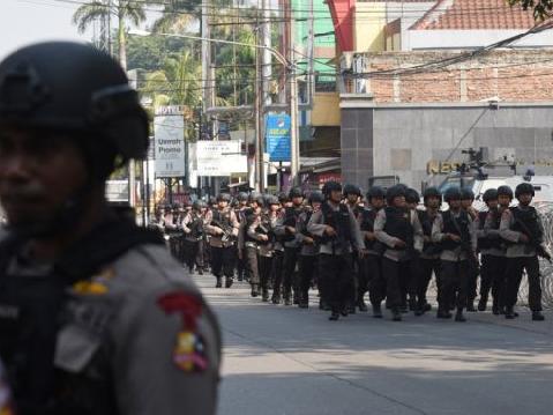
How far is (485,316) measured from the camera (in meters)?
23.2

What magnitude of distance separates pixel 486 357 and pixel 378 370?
1.76 meters

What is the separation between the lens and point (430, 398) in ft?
41.3

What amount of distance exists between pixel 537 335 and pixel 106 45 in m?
47.0

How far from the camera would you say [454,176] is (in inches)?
1466

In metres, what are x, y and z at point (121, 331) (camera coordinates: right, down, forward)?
(-0.28, 0.22, 2.96)

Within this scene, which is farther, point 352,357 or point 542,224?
point 542,224

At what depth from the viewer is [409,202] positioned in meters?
23.7

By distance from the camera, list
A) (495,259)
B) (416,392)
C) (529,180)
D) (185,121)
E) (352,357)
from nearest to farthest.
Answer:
(416,392) → (352,357) → (495,259) → (529,180) → (185,121)

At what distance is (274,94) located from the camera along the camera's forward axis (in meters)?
77.8

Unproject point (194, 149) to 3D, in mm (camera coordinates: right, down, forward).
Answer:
(-3465, -2441, 69594)

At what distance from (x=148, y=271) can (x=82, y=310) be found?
15 cm

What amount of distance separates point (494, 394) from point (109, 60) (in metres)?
9.97

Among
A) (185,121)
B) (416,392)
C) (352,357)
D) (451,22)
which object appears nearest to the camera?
(416,392)

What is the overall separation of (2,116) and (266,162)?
57.4 m

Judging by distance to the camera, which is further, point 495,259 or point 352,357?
point 495,259

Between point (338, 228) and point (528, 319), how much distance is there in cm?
305

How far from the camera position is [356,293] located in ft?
80.0

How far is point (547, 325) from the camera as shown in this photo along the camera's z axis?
2077cm

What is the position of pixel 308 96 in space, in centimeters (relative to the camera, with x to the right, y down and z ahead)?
(111, -380, 5633)

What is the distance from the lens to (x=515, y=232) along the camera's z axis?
22.2m

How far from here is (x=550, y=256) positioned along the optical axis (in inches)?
894

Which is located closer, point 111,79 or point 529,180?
point 111,79
